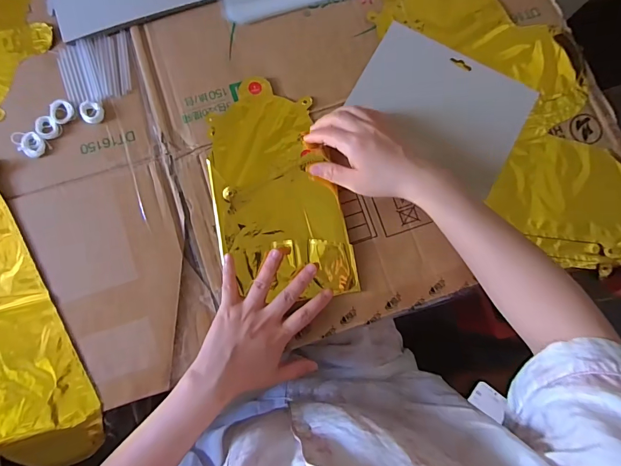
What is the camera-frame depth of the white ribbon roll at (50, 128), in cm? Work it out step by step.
Opposite edges: (36, 119), (57, 137)
Real span parallel to the image plane ≈ 3.2 cm
Apparent span = sqrt((57 - 36)^2 + (137 - 119)^2) = 28 px
Focal length ≈ 390 px
Depth = focal length * real span / apparent span = 390 * 3.2 / 28 = 44.6 cm
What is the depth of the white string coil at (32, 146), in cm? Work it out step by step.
Opposite edges: (14, 132), (44, 154)
Real span parallel to the image plane ≈ 4.3 cm
Apparent span = sqrt((44 - 14)^2 + (154 - 132)^2) = 37 px
Depth = focal length * real span / apparent span = 390 * 4.3 / 37 = 45.3 cm
